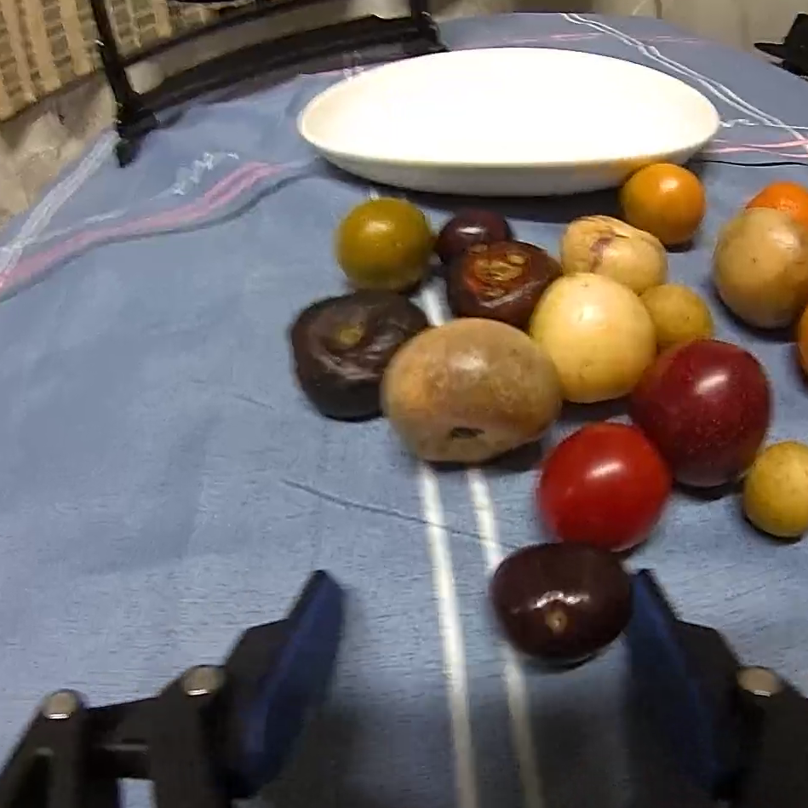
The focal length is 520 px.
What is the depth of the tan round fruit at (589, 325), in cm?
14.5
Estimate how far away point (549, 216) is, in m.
0.226
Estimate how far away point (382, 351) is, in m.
0.152
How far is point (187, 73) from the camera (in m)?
0.396
